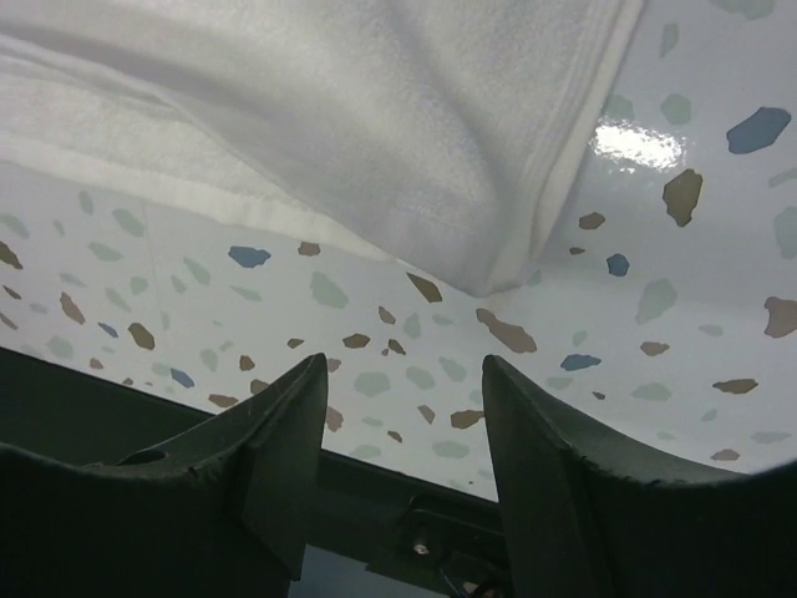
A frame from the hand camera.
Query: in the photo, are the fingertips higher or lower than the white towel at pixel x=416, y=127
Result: lower
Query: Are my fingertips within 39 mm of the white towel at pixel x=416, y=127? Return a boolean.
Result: false
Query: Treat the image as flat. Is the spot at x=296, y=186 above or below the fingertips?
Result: above
